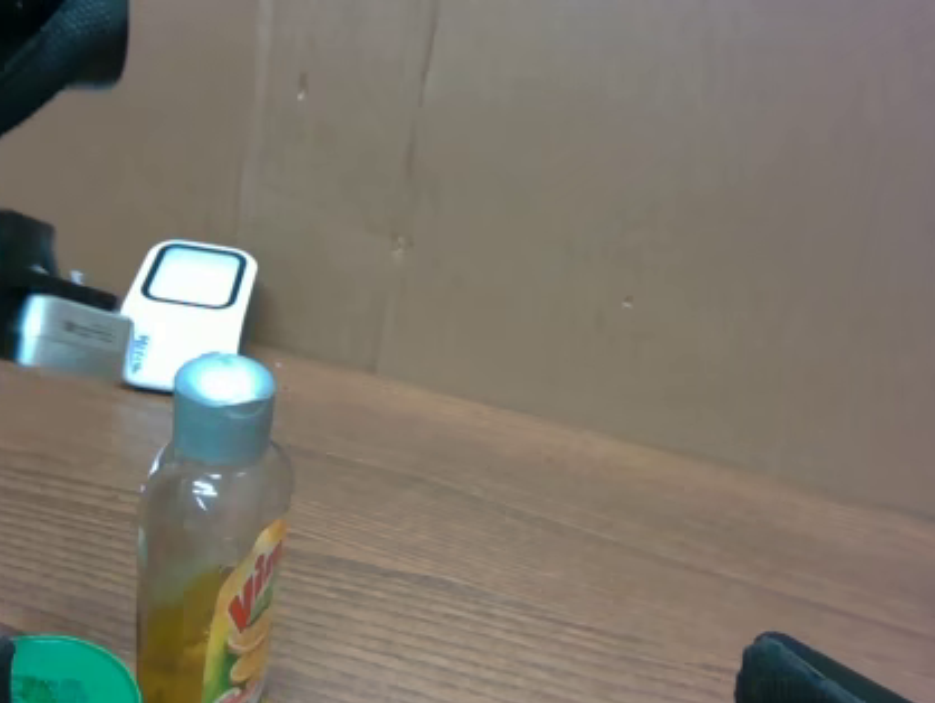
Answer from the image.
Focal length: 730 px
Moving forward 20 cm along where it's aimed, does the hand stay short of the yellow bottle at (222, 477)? no
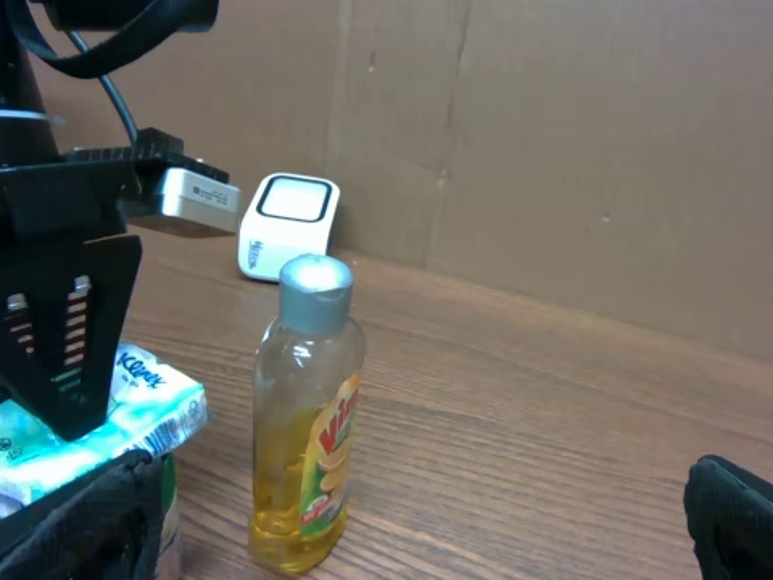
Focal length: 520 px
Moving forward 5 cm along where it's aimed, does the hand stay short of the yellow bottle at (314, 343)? yes
